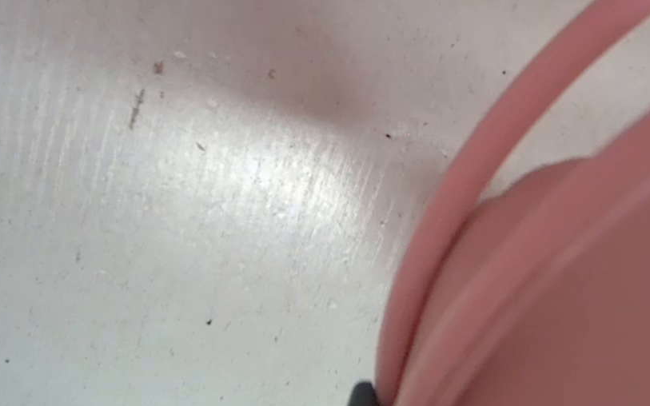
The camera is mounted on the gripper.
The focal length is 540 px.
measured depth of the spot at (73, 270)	15.3 centimetres.
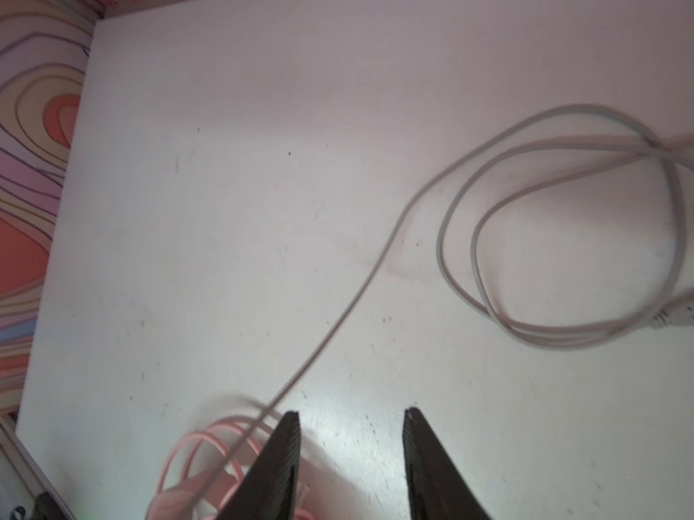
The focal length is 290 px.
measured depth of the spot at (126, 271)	41.5 centimetres.
